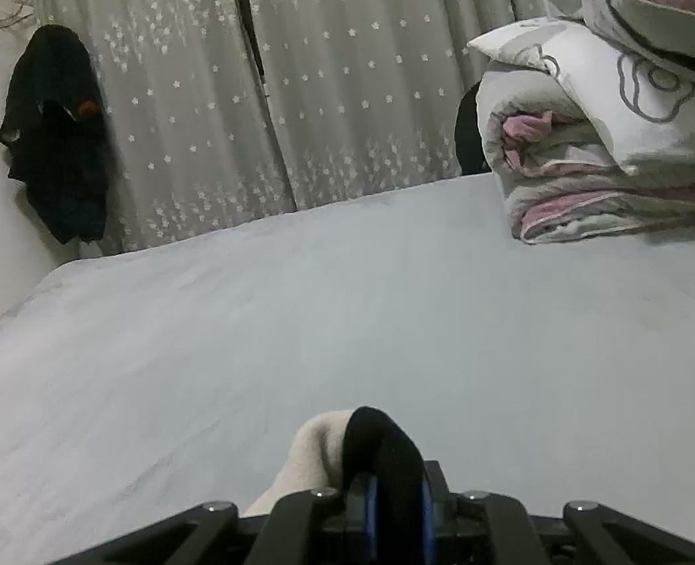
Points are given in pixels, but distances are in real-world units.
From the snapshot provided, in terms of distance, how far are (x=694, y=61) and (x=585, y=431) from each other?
0.574 m

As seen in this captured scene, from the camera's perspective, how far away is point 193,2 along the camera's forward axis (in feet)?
6.542

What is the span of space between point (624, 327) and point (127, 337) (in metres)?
0.760

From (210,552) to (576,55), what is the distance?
847 millimetres

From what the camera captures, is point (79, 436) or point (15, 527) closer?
point (15, 527)

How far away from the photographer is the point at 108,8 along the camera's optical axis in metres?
1.999

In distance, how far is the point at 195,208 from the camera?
93.08 inches

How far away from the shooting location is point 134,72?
212.0cm

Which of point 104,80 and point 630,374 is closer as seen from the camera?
point 630,374

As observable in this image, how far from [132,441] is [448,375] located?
351mm

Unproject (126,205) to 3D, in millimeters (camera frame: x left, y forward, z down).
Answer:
(1147, 2364, -421)

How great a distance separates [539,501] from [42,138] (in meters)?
2.409

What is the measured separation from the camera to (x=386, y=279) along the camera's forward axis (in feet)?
2.446

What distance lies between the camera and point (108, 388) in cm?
63.0

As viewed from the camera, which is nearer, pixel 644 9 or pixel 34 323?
pixel 644 9

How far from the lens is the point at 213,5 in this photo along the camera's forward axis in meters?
2.000

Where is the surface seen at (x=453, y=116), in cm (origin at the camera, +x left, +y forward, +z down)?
(-46.7, 213.7, -77.1)

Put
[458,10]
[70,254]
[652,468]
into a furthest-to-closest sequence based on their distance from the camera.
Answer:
[70,254]
[458,10]
[652,468]

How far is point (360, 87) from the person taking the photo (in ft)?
6.961

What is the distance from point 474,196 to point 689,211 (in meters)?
0.527

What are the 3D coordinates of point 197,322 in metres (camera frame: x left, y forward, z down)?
(0.244, 0.774, 0.060)

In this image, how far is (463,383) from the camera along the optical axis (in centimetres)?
44.9

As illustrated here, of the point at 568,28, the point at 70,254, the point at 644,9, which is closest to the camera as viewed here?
the point at 644,9
